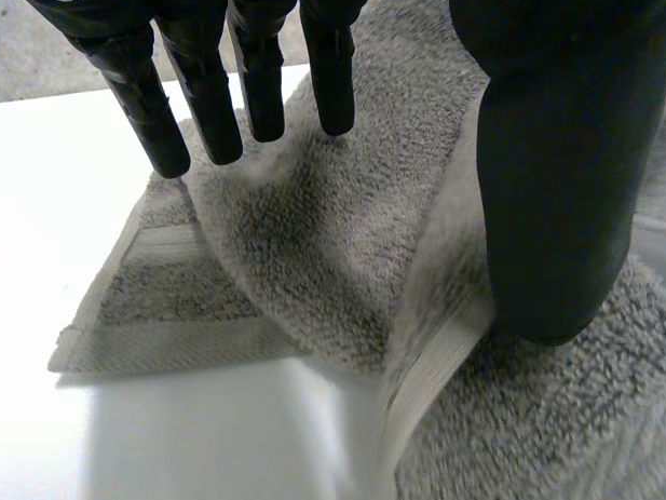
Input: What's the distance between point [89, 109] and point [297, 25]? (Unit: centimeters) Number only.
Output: 34.1
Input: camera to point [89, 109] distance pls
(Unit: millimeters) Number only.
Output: 536
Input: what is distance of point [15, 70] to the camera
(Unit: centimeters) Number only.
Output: 55.1
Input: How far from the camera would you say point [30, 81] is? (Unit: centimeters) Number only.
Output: 56.2
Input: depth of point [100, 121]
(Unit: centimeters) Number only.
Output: 51.3
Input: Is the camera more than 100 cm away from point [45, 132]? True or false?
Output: false
